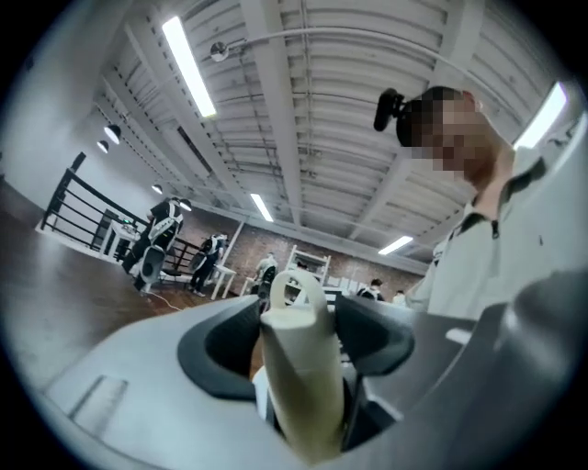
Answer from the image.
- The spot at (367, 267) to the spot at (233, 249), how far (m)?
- 4.239 m
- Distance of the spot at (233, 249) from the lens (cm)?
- 431.1 cm
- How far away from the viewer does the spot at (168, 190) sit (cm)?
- 454.1 cm
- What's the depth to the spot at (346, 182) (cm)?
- 233.3 cm
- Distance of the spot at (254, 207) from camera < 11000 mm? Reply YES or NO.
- YES
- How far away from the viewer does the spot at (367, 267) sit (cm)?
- 382.7 cm
